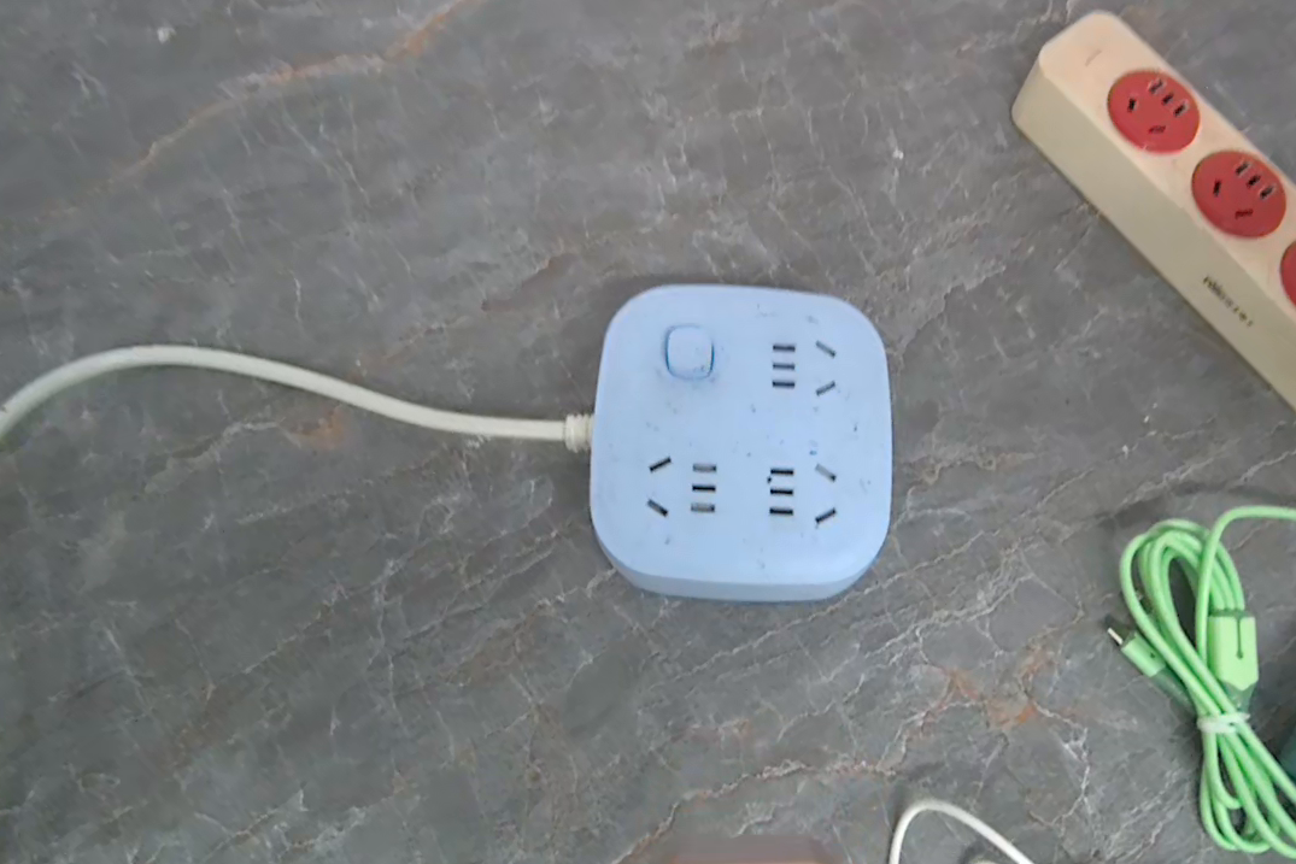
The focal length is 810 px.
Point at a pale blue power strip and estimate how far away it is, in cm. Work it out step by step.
Pixel: (740, 412)
Opposite edges: (735, 600), (749, 287)
Span in pixels = √((749 − 735)² + (600 − 287)²) = 313 px
Physical span ≈ 9.9 cm
Distance = focal length × physical span / span in pixels = 810 × 9.9 / 313 = 25.6 cm
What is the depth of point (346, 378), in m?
0.28
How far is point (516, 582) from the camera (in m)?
0.27
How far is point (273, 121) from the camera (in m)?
0.31
